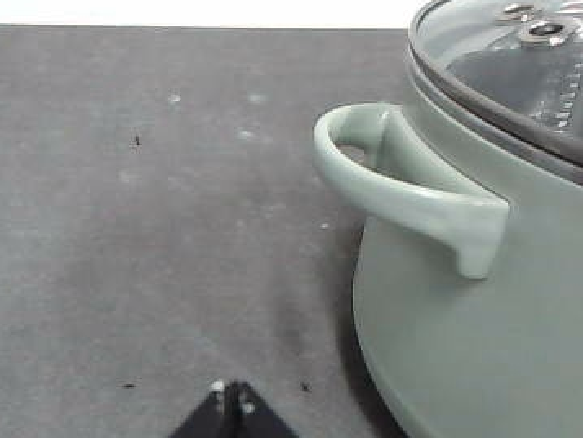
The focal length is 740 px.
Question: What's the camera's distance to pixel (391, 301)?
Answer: 25.9 cm

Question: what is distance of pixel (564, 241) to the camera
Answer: 18.9 cm

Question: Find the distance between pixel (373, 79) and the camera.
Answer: 63.4 cm

